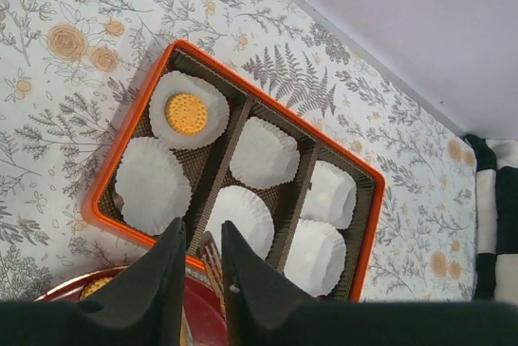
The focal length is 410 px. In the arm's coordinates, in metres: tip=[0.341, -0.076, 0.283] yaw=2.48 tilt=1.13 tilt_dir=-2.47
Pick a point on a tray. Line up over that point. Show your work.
Tray: pixel (204, 162)
Spot straight below the gripper: (76, 246)
Gap right in the image ≈ 0.129 m
Gap up in the image ≈ 0.094 m
Image right, in the arm's axes = (cos(yaw), sin(yaw)) = (cos(2.48), sin(2.48)) = (-0.789, 0.614)
Image up, in the arm's axes = (-sin(yaw), cos(yaw)) = (-0.614, -0.789)
Move = gap right * image right + gap up * image up = 0.129 * (-0.789, 0.614) + 0.094 * (-0.614, -0.789) = (-0.159, 0.005) m
Target = tip + move = (0.341, -0.076) + (-0.159, 0.005) = (0.182, -0.071) m
Distance to move = sqrt((-0.159)^2 + 0.005^2) = 0.159 m
Lined up before the move (within 0.02 m)? 0.159 >= 0.02, so no
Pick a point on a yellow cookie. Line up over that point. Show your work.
Yellow cookie: pixel (184, 109)
Spot straight below the gripper: (76, 246)
Gap right in the image ≈ 0.102 m
Gap up in the image ≈ 0.149 m
Image right, in the arm's axes = (cos(yaw), sin(yaw)) = (cos(2.48), sin(2.48)) = (-0.789, 0.614)
Image up, in the arm's axes = (-sin(yaw), cos(yaw)) = (-0.614, -0.789)
Move = gap right * image right + gap up * image up = 0.102 * (-0.789, 0.614) + 0.149 * (-0.614, -0.789) = (-0.172, -0.055) m
Target = tip + move = (0.341, -0.076) + (-0.172, -0.055) = (0.169, -0.131) m
Distance to move = sqrt((-0.172)^2 + (-0.055)^2) = 0.181 m
Lined up before the move (within 0.02 m)? 0.181 >= 0.02, so no
